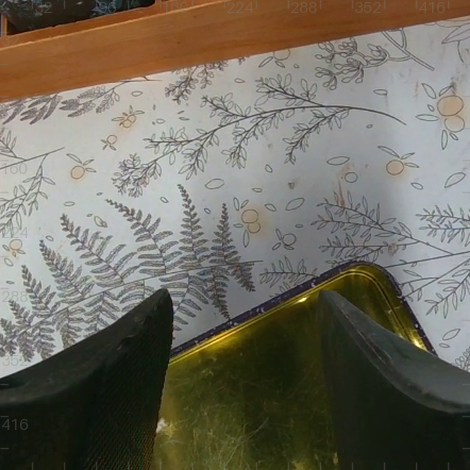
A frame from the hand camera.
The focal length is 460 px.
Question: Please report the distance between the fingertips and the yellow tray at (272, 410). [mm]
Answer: 101

